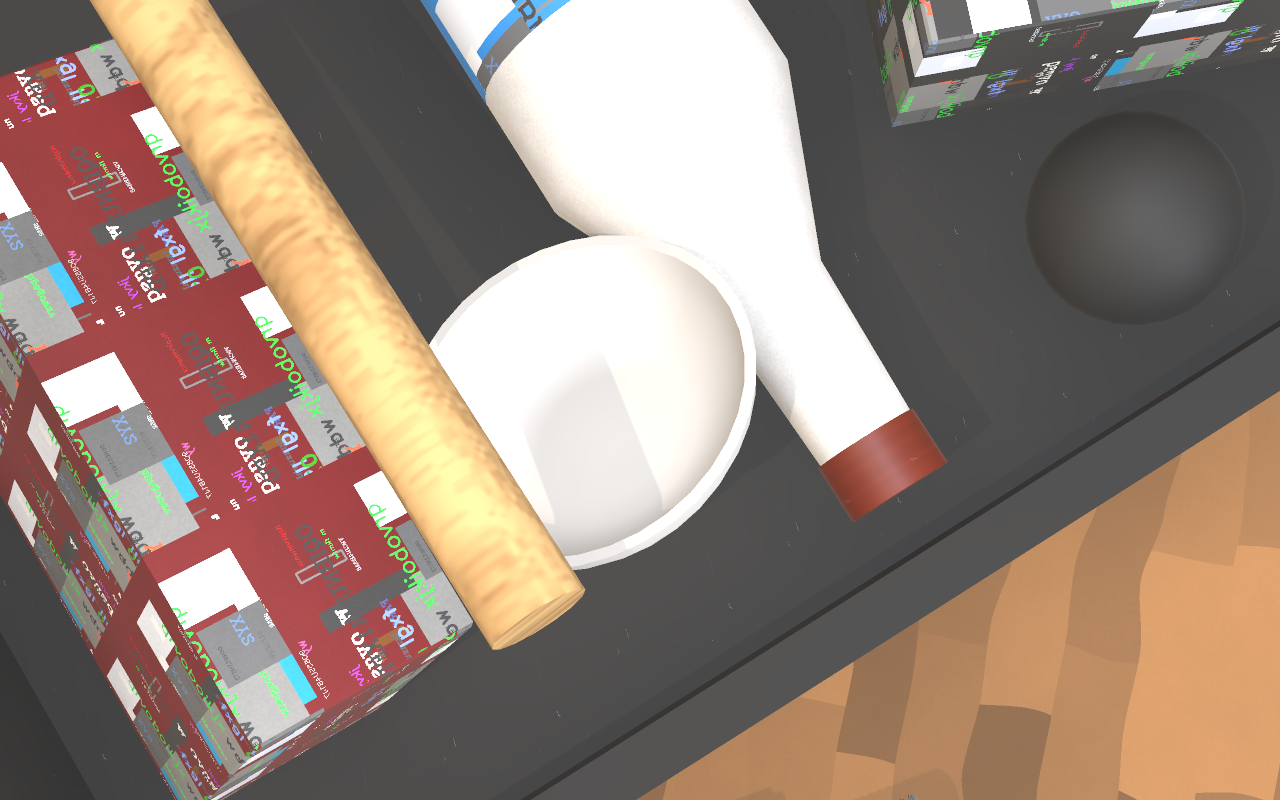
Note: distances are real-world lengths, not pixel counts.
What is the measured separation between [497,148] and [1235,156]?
21.8 centimetres

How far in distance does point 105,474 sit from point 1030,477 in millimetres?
259

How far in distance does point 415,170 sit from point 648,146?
0.326 ft

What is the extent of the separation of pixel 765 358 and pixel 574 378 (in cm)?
5.3

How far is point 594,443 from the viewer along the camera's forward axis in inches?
19.59

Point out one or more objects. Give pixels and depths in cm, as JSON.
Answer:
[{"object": "bottle", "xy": [702, 183], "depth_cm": 48.4}]

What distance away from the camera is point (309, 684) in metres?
0.43

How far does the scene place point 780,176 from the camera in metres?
0.49

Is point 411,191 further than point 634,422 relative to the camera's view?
Yes

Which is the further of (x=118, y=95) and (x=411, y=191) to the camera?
(x=411, y=191)

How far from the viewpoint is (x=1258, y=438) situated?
544 mm

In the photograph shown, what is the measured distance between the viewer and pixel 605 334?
0.51m

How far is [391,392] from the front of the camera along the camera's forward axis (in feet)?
1.41

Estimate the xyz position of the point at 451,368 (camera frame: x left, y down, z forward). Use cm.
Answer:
(5.1, -0.8, 50.4)

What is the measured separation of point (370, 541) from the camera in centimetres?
45.0

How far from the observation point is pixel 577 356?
512mm

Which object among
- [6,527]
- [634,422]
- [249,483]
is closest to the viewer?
[249,483]

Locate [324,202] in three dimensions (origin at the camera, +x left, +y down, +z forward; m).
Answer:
(0.075, -0.047, 0.447)
